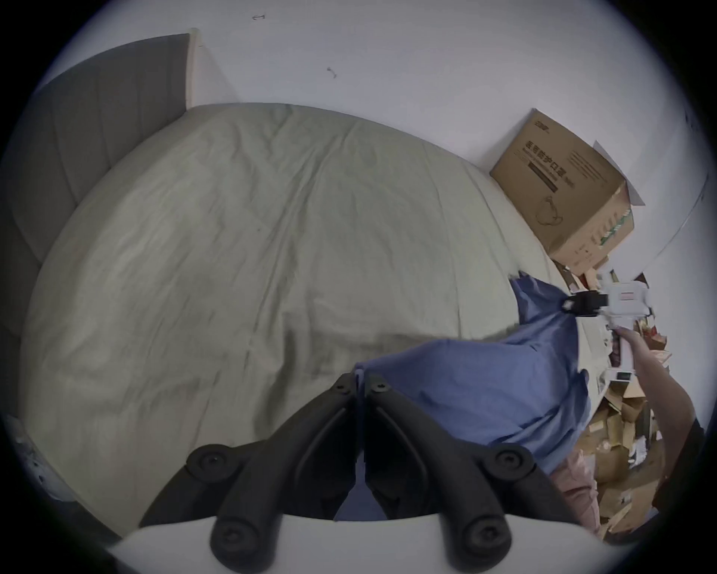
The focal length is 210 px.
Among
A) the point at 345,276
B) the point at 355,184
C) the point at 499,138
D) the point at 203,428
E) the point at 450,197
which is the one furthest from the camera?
the point at 499,138

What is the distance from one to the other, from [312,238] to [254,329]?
137mm

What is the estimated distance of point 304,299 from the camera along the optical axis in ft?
0.735

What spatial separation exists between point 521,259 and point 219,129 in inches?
34.89

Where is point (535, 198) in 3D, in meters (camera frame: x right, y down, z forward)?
(0.779, -0.394, 0.667)

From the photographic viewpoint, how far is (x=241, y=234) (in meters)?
0.240

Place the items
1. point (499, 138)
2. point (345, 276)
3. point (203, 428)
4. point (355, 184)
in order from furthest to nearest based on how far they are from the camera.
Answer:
1. point (499, 138)
2. point (355, 184)
3. point (345, 276)
4. point (203, 428)

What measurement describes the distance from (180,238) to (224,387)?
0.197 meters

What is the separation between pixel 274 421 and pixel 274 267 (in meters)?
0.163

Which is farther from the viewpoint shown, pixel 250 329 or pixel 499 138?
pixel 499 138

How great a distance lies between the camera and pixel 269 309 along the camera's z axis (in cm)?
20.6

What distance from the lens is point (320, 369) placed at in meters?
0.192

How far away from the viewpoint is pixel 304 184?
0.328 m

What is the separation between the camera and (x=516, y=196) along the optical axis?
769 mm

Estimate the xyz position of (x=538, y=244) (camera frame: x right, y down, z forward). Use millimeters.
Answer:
(698, -169, 623)

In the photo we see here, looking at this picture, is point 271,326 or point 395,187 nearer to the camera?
point 271,326

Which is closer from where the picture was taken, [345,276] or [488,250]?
[345,276]

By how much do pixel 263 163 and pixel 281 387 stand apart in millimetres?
381

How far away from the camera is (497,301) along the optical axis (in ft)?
1.082

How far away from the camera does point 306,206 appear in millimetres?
300

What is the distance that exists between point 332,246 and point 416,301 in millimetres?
130

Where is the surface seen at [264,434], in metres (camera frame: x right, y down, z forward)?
(-0.082, 0.128, 0.145)

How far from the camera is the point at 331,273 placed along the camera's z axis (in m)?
0.252
